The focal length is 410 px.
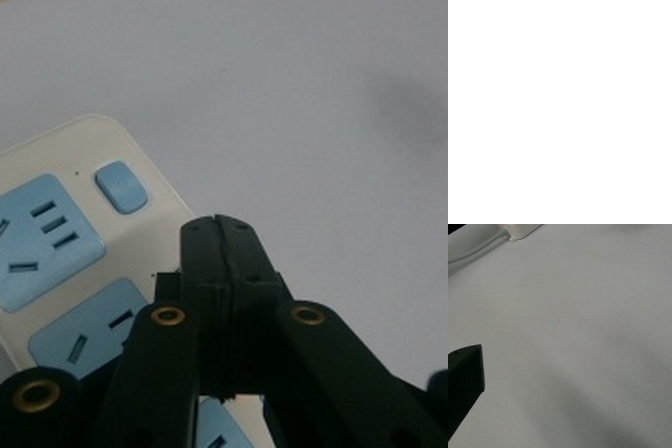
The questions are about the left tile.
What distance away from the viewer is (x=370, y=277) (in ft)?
0.606

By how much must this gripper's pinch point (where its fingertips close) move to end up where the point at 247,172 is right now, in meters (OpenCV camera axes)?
(0.014, -0.031, 0.073)

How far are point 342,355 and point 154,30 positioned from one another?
0.192 meters

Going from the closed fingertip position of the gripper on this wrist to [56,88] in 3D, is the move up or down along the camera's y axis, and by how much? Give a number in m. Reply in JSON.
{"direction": "up", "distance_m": 0.068}

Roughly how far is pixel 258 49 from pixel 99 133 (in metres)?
0.122

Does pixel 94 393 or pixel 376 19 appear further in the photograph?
pixel 376 19

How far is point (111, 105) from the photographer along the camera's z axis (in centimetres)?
17.8

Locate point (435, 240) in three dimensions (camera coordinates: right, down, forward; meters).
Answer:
(0.100, 0.008, 0.205)

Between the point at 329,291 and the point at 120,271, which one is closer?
the point at 120,271

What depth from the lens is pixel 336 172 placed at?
0.203 meters

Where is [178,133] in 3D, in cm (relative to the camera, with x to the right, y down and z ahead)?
(-2.1, -4.1, 18.3)

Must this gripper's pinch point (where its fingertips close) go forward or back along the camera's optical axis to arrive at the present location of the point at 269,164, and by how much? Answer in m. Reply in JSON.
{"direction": "forward", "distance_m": 0.078}

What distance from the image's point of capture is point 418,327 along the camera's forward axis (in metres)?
0.182

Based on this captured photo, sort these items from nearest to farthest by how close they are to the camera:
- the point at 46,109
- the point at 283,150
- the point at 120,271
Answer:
the point at 120,271, the point at 46,109, the point at 283,150

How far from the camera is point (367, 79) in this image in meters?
0.238

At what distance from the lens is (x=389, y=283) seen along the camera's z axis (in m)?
0.186

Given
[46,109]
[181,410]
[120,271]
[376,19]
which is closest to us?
[181,410]

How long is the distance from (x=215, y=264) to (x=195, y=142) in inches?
4.30

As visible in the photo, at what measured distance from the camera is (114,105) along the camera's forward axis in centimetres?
17.9

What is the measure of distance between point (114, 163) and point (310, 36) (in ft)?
0.536

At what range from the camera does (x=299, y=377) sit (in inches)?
2.49

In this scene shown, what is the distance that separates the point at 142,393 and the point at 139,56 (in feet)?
0.585

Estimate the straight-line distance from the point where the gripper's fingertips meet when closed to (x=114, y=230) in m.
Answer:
0.032

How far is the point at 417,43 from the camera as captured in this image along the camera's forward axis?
26.7 cm

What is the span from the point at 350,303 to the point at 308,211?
0.141 feet

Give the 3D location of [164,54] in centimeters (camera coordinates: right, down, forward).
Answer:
(-3.0, -8.4, 20.0)

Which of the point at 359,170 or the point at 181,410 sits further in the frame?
the point at 359,170
